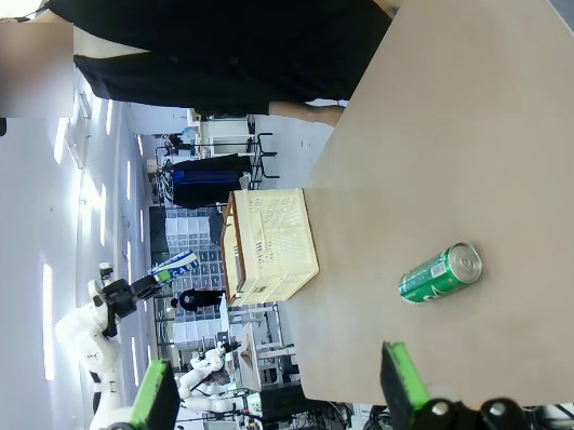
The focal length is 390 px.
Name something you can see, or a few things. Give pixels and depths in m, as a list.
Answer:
- green can [441,273]: 0.460 m
- basket [270,244]: 1.020 m

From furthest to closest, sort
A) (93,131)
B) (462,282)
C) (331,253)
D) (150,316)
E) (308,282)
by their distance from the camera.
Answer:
(150,316)
(93,131)
(308,282)
(331,253)
(462,282)

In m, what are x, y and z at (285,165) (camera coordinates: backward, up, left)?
(-4.574, 0.582, 0.011)

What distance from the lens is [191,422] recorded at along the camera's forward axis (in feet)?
14.440

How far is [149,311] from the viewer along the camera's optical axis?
521.9 centimetres

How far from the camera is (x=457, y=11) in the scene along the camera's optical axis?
0.438 metres

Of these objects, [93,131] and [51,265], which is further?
[93,131]

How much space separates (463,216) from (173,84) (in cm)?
68.1

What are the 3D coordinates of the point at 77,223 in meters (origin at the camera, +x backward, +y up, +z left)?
(-3.966, -0.075, 2.369)

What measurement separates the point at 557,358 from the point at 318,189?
73.6 cm

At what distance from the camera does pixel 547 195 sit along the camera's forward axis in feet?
1.137

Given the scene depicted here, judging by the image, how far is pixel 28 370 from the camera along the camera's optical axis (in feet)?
8.406

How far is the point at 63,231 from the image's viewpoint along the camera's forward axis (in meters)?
3.606

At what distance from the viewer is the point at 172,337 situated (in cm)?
517.2

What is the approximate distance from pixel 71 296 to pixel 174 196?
216.5 centimetres

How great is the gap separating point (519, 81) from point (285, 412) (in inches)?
115.40

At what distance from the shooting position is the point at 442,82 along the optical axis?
0.496 metres
